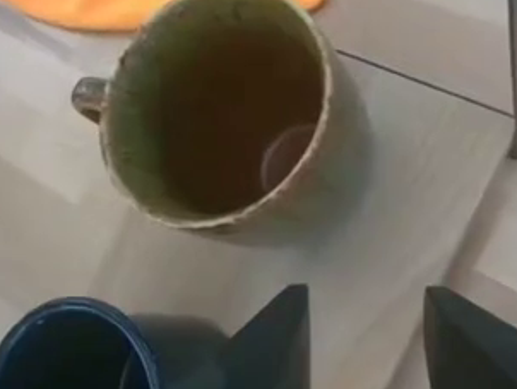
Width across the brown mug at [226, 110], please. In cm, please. 10.0 cm
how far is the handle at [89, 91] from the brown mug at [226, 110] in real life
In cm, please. 6.4 cm
